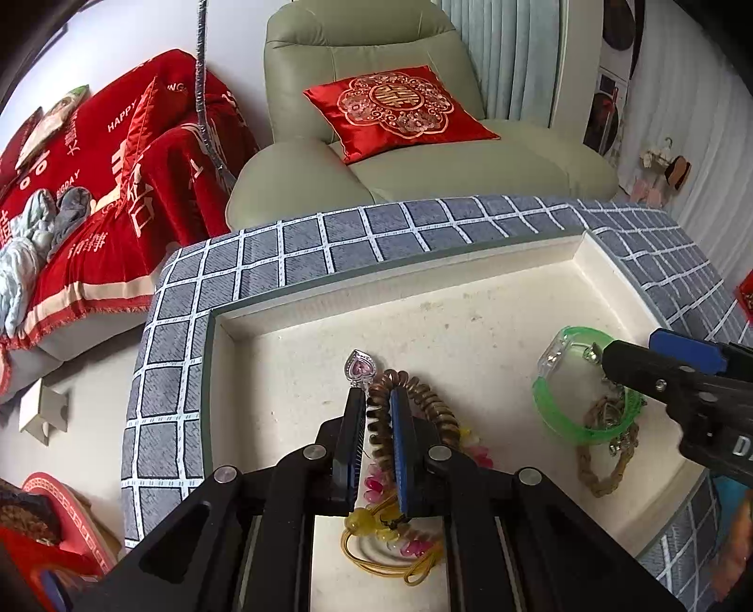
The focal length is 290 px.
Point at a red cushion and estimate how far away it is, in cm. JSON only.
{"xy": [395, 107], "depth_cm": 58.3}
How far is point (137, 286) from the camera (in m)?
0.56
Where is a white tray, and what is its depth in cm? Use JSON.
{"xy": [423, 306], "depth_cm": 18.8}
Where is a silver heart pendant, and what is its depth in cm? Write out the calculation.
Pixel: (360, 370)
Edges: (351, 386), (367, 354)
Apparent span = √((367 - 351)² + (386 - 354)²) = 36 px
Actual span ≈ 2.0 cm
Depth = focal length · actual span / apparent span = 290 · 2.0 / 36 = 16.1 cm
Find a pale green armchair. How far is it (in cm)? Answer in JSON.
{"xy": [423, 165], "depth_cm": 53.0}
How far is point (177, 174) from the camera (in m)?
0.45
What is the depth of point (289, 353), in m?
0.17
